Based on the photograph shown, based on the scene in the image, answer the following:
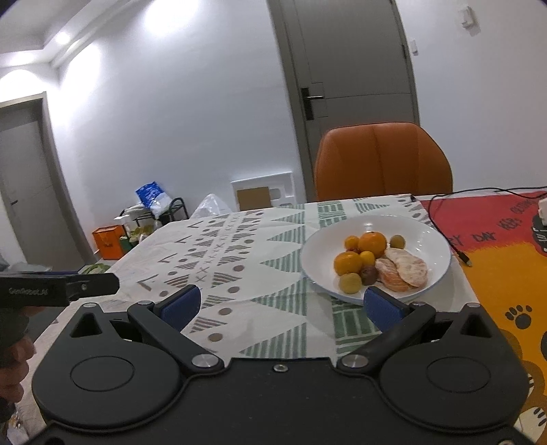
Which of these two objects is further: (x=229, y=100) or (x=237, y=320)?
(x=229, y=100)

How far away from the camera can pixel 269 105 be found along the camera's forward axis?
1631mm

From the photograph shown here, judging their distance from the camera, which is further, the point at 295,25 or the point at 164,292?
the point at 295,25

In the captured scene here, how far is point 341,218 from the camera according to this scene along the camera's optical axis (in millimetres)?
500

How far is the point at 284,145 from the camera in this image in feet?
5.693

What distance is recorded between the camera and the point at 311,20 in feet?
4.311

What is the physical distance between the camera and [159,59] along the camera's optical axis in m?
1.550

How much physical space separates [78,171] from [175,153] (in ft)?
4.555

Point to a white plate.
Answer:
(427, 240)

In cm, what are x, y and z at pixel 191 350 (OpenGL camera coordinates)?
(-2.4, -3.3, -6.0)

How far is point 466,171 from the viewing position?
1.022 meters

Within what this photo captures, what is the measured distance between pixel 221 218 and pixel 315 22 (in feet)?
5.140

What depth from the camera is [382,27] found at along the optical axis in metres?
1.248

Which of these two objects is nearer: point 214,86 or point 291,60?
point 291,60

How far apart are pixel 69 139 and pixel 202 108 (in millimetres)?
1737

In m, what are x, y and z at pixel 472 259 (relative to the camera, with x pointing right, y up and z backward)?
(0.289, -0.051, -0.305)

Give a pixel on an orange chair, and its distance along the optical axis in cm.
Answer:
(383,161), 80.6 cm

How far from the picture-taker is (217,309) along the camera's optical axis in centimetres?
33.0

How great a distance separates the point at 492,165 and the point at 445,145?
47.3 centimetres

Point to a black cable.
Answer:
(463,256)
